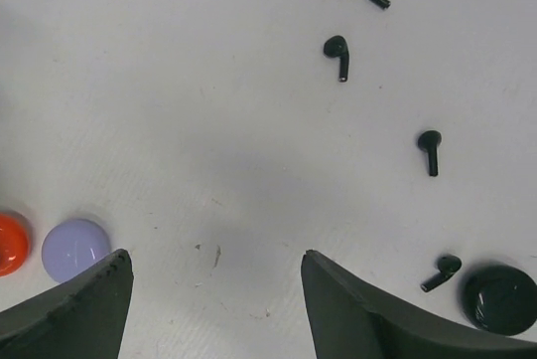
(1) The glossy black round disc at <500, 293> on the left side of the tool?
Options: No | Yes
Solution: No
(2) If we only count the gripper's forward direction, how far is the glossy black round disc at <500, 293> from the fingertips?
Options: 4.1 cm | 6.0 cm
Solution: 4.1 cm
